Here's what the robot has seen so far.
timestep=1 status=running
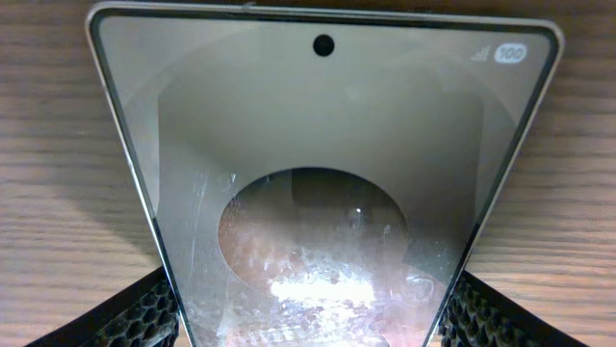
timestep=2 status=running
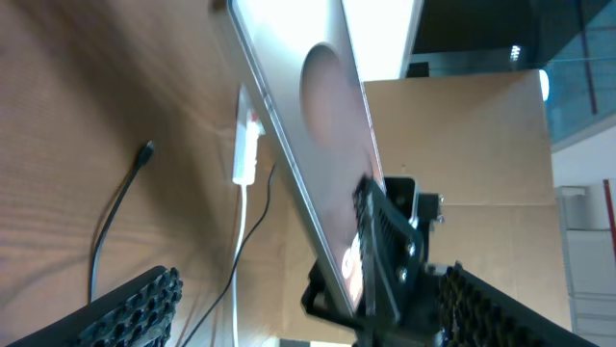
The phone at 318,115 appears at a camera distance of 13.7 centimetres.
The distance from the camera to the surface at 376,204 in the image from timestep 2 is 17.6 centimetres.
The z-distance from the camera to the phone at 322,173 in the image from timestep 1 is 7.0 centimetres.
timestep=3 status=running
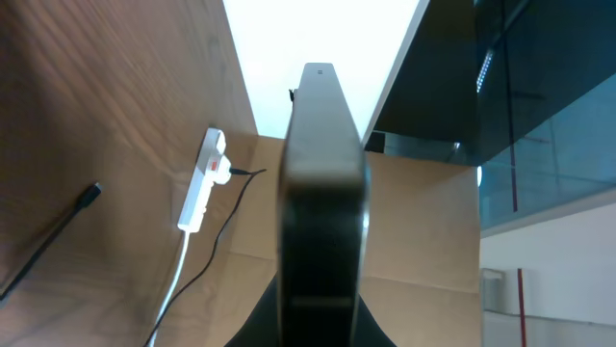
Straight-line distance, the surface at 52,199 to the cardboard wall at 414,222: 95.5 centimetres.
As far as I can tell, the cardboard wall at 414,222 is 103.1 centimetres from the camera.
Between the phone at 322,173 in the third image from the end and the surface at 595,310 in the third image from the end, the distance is 10.8 centimetres.
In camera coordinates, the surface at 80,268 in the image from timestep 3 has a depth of 33.6 centimetres.
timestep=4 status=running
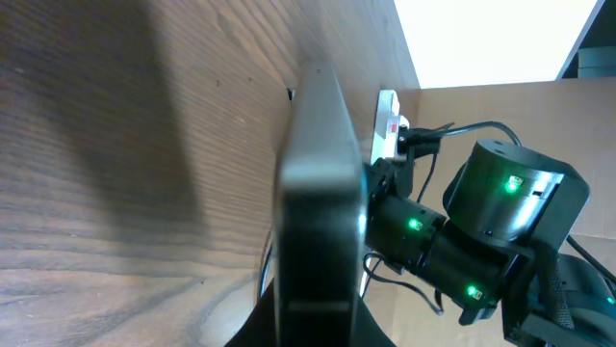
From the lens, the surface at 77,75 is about 14.7 centimetres away.
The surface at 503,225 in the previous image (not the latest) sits 193.2 centimetres from the camera.
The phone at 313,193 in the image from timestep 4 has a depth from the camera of 5.0 centimetres.
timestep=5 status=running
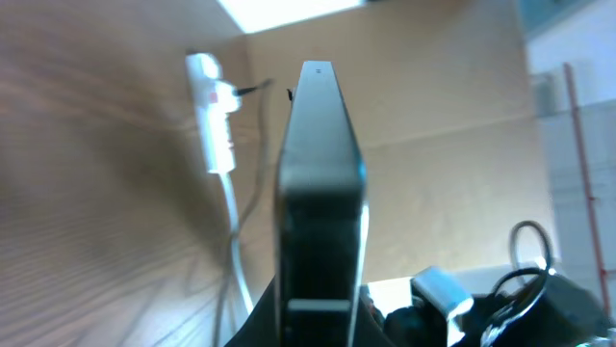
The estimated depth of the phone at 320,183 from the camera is 5.0 centimetres.
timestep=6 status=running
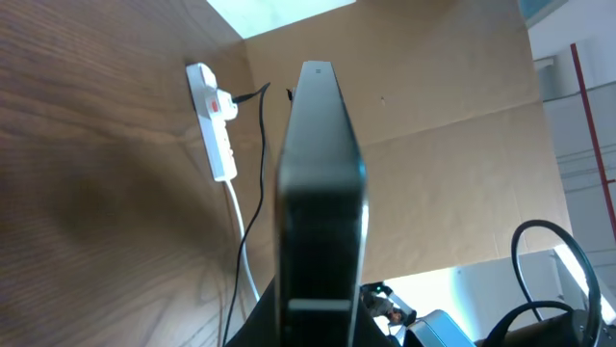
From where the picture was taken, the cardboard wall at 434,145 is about 90.7 centimetres away.
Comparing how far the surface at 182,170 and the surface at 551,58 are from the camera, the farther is the surface at 551,58.
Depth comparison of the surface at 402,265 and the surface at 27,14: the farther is the surface at 402,265.
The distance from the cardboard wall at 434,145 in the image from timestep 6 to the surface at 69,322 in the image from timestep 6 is 88.6 centimetres.
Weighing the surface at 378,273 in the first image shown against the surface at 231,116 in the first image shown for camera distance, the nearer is the surface at 231,116 in the first image shown.
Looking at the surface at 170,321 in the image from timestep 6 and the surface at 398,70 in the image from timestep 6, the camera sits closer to the surface at 170,321 in the image from timestep 6.
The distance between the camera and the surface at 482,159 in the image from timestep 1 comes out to 6.8 centimetres.
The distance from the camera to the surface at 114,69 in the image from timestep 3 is 33.0 centimetres.
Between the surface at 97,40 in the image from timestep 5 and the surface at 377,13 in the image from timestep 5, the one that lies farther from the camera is the surface at 377,13 in the image from timestep 5.
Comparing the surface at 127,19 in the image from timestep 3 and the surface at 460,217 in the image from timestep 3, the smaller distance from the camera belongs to the surface at 127,19 in the image from timestep 3.
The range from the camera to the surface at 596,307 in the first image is 10.2 centimetres.
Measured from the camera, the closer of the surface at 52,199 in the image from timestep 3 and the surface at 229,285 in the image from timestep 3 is the surface at 52,199 in the image from timestep 3.
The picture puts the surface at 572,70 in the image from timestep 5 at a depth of 318.2 centimetres.
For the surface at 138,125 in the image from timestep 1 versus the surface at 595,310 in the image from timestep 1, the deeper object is the surface at 595,310 in the image from timestep 1.
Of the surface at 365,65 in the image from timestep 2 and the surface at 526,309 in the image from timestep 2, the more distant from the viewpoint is the surface at 365,65 in the image from timestep 2.
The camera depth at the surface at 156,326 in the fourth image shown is 20.0 centimetres.
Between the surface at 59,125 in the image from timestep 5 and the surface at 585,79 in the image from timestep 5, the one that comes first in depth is the surface at 59,125 in the image from timestep 5.
